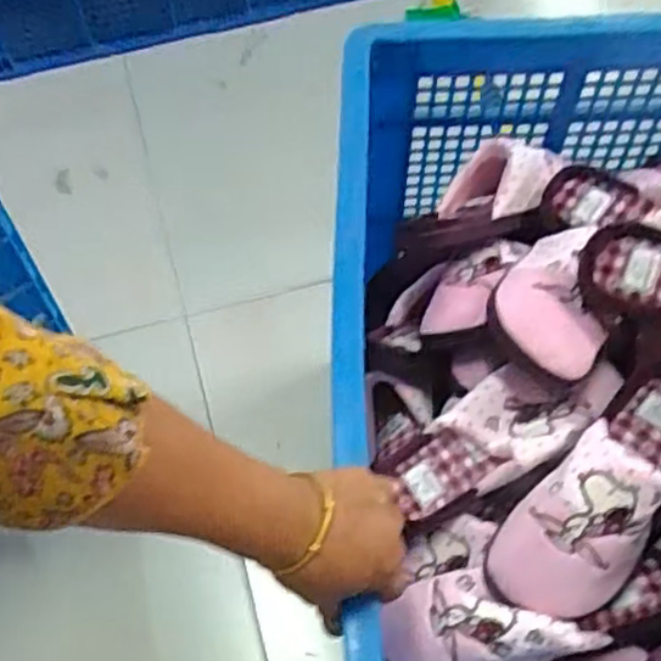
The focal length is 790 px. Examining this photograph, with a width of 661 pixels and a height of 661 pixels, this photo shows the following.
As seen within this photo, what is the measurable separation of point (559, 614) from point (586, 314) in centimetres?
25.0

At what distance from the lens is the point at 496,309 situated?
2.306ft

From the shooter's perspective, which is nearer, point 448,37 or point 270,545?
point 270,545

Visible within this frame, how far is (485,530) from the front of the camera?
0.67m

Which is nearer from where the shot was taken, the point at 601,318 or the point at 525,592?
the point at 525,592

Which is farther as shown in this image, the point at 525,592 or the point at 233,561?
the point at 233,561

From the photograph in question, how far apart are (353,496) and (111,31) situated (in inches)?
48.78

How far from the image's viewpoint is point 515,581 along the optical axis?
58.8 centimetres

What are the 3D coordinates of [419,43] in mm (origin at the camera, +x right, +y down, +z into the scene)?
(79, -253, 783)

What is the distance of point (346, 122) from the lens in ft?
2.64

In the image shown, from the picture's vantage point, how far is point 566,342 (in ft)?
2.12

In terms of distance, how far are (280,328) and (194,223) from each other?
589mm

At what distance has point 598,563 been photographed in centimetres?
58.2

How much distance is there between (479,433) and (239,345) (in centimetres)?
61.2

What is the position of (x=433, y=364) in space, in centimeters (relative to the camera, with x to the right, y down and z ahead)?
(9.8, 3.6, 76.3)

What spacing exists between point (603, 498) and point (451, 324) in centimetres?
22.7

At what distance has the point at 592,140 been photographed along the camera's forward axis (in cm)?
87.9

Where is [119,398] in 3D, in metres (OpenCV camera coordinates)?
(-0.092, 0.031, 0.341)

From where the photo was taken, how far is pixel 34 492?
1.074 feet

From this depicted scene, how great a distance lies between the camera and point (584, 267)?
0.68 m

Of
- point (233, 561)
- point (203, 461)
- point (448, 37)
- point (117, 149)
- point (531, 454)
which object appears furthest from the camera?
point (117, 149)

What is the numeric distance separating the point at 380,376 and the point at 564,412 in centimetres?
18.2

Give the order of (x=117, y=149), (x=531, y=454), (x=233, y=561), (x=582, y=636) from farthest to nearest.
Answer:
(x=117, y=149), (x=233, y=561), (x=531, y=454), (x=582, y=636)
